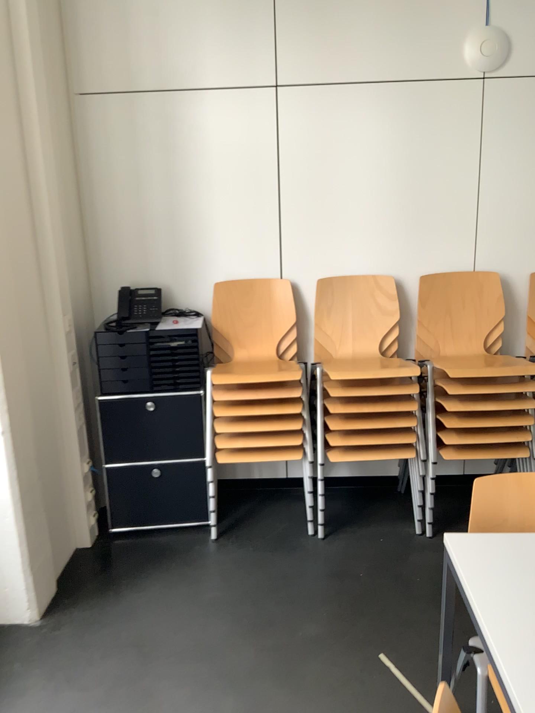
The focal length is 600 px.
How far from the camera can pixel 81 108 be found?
2924 mm

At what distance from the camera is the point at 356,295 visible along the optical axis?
3.04m

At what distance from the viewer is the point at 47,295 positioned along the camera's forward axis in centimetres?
256

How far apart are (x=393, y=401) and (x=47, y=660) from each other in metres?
1.74

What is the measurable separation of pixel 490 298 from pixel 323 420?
3.63 feet

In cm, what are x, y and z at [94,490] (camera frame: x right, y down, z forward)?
(-93, 76, 321)

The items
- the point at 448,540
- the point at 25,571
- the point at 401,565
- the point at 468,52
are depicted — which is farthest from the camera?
the point at 468,52

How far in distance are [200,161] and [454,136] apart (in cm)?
126

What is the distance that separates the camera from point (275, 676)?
6.78 feet

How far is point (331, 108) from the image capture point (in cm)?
291

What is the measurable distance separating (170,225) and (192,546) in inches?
62.9

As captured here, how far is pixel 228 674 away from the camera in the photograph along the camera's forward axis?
6.83 feet

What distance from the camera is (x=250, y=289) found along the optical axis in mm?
3061

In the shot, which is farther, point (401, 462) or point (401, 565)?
point (401, 462)

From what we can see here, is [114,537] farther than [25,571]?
Yes

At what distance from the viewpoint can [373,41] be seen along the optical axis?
2836 mm

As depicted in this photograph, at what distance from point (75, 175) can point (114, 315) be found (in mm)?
721

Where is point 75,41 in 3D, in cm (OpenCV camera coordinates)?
(-91, -146, 284)

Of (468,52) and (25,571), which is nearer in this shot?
(25,571)

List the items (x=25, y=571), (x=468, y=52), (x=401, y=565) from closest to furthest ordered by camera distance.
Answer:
(x=25, y=571)
(x=401, y=565)
(x=468, y=52)

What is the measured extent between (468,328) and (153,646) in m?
2.05

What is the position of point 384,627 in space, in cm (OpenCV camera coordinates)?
(45, 107, 229)

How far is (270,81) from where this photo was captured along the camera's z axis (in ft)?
9.45
